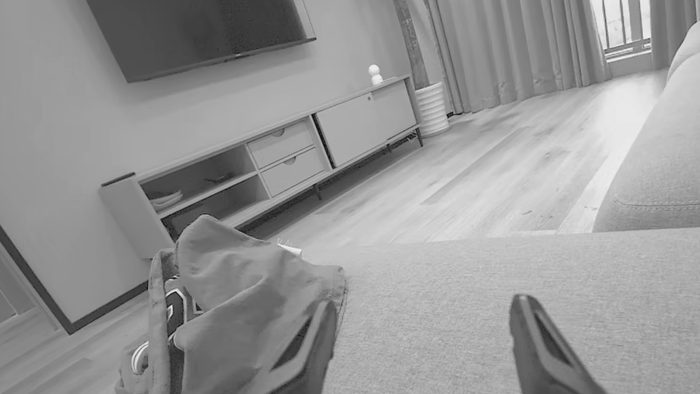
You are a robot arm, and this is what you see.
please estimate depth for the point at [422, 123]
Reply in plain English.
Depth: 3.38 meters.
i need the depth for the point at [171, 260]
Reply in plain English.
The camera is 0.43 meters from the point at [171, 260].
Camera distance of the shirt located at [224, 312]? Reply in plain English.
Estimated at 0.34 meters.
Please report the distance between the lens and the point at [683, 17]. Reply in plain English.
The camera is 2.74 meters from the point at [683, 17].
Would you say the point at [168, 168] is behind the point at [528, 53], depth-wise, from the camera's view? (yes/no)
No.
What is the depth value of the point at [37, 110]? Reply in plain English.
It's roughly 1.95 meters from the lens.
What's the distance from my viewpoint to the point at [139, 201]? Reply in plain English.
I'd estimate 1.90 meters.
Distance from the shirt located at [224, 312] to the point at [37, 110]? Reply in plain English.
Best guess: 2.01 meters.
